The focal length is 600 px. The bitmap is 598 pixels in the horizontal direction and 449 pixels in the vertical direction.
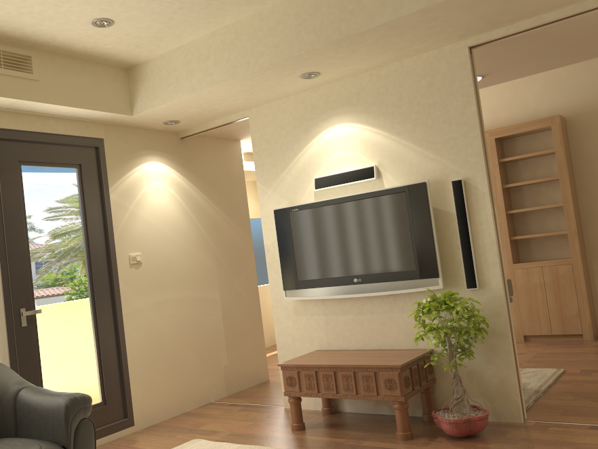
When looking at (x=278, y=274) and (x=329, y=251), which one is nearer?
(x=329, y=251)

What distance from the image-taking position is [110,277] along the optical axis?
16.3ft

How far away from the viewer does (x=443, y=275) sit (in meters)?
4.29

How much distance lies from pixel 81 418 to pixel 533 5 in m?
3.62

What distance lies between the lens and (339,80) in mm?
4731

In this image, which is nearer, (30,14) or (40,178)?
(30,14)

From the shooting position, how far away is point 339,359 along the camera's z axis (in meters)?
4.36

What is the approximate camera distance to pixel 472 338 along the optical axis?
3829 mm

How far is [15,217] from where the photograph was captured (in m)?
4.35

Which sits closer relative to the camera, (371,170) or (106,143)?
(371,170)

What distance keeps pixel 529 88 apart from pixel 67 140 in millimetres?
5136

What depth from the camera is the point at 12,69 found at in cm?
437

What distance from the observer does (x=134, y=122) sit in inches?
204

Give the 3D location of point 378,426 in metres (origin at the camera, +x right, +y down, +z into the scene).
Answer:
(0.57, 1.44, 4.32)

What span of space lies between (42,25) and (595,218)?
5801 millimetres

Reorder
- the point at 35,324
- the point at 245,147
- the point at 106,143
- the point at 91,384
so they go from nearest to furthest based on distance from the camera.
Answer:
1. the point at 35,324
2. the point at 91,384
3. the point at 106,143
4. the point at 245,147

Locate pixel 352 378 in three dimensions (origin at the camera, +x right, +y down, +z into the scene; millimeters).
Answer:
(363, 1050, 4130)

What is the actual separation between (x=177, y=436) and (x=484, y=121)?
16.6 ft

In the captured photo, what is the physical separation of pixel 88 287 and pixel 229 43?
7.33 feet

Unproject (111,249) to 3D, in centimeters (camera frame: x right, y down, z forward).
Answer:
(-157, 21, 498)

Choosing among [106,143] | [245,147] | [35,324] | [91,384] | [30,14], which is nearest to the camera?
[30,14]

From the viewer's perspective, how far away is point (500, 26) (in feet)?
13.1

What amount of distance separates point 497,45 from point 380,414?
286cm
